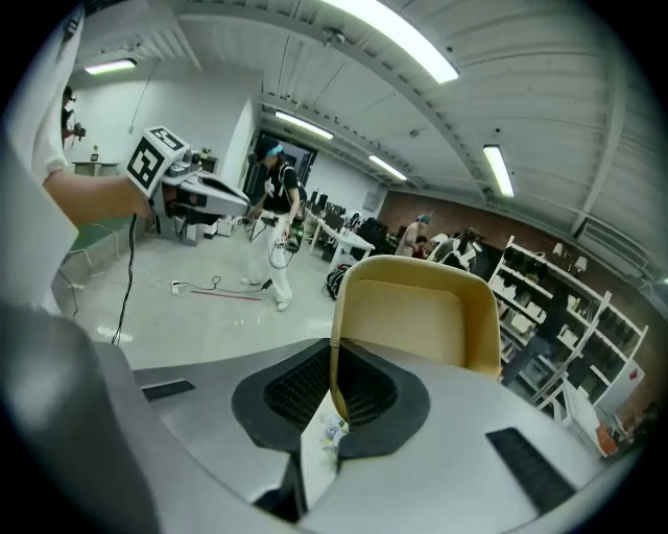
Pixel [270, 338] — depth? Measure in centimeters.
129.8 centimeters

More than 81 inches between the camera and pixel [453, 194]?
yes

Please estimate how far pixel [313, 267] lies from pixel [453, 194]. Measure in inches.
164.5 inches

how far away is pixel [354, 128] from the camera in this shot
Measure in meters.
2.878 meters

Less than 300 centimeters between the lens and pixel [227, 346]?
yes

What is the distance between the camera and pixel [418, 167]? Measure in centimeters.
353.5 centimeters

